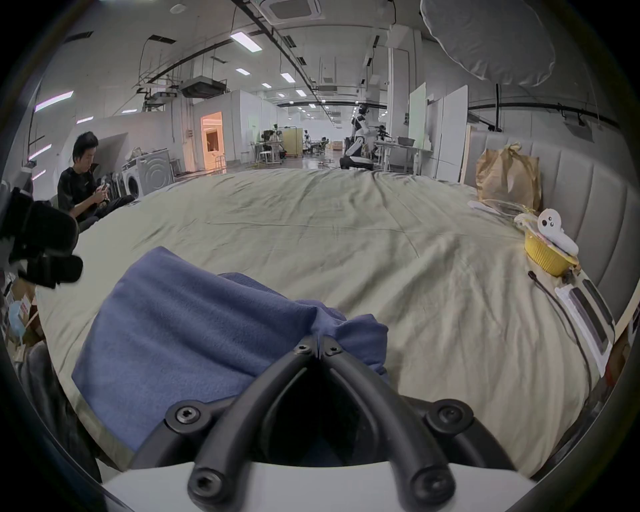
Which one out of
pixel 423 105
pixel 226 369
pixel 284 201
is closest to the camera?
pixel 226 369

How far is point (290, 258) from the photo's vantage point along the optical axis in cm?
23.0

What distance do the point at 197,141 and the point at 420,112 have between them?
7.298m

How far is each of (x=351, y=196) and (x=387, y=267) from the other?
292 mm

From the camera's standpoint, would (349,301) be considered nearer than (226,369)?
No

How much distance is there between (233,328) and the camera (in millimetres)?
120

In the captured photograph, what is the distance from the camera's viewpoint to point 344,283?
19.3 cm

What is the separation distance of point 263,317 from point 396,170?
5170 mm

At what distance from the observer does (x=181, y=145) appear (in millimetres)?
4910

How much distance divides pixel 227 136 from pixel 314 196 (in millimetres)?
7263

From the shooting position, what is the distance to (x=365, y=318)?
0.129 meters

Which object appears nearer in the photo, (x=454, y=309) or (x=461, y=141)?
(x=454, y=309)

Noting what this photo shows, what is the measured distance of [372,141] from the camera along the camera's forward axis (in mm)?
3697

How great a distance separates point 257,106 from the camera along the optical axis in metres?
5.384

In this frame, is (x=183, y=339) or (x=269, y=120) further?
(x=269, y=120)

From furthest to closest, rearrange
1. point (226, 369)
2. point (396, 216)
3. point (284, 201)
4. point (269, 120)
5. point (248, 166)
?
point (269, 120), point (248, 166), point (284, 201), point (396, 216), point (226, 369)

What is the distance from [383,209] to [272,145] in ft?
20.604

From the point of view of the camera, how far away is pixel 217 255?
0.232m

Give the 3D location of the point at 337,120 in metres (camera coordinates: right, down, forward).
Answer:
(0.652, -5.021, 5.802)

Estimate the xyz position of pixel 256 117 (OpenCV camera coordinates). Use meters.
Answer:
(-2.353, -5.163, 5.556)

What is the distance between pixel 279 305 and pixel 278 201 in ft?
1.136

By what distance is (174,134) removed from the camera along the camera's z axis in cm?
463.2

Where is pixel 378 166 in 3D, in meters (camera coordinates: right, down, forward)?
(1.414, -2.187, 4.124)
